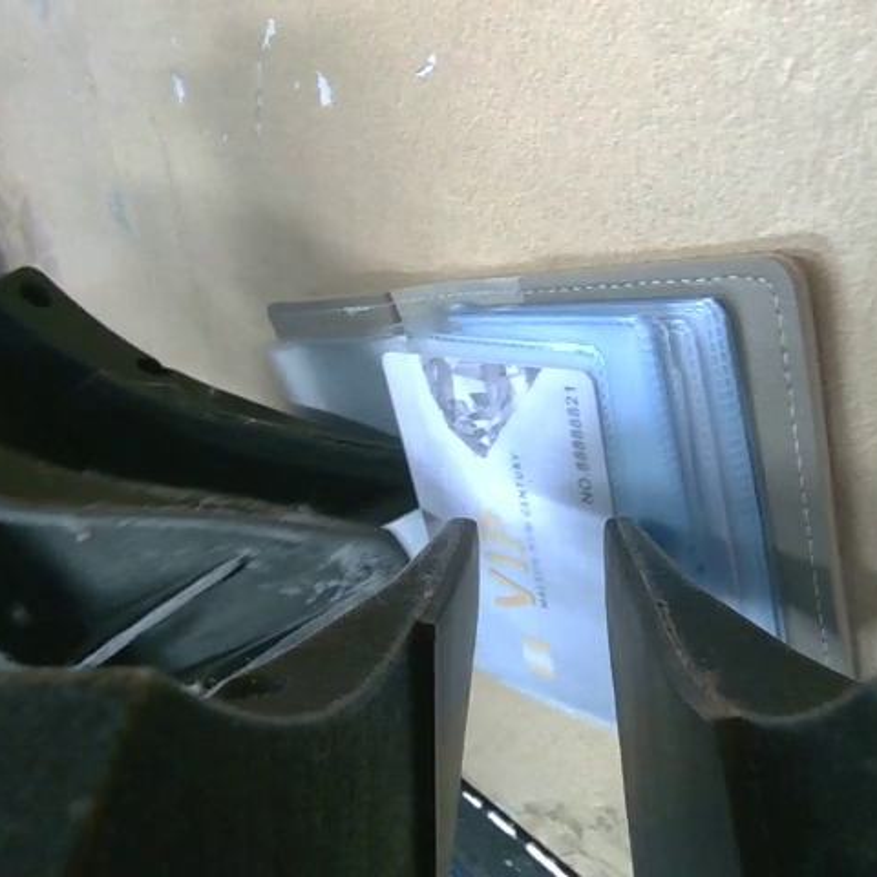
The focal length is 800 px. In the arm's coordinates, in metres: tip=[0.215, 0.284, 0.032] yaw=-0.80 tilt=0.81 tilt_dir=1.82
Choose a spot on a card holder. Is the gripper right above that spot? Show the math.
Card holder: at (803, 421)
Spot straight below the gripper: (577, 510)
Gap right in the image ≈ 0.038 m
Gap up in the image ≈ 0.031 m
Image right, in the arm's axes = (cos(yaw), sin(yaw)) = (cos(-0.80), sin(-0.80)) = (0.697, -0.717)
Image up, in the arm's axes = (-sin(yaw), cos(yaw)) = (0.717, 0.697)
Move = gap right * image right + gap up * image up = 0.038 * (0.697, -0.717) + 0.031 * (0.717, 0.697) = (0.049, -0.006) m
Target = tip + move = (0.215, 0.284) + (0.049, -0.006) = (0.264, 0.278) m
Length of the move = sqrt(0.049^2 + (-0.006)^2) = 0.049 m
Lined up (within 0.02 m)? 0.049 >= 0.02, so no
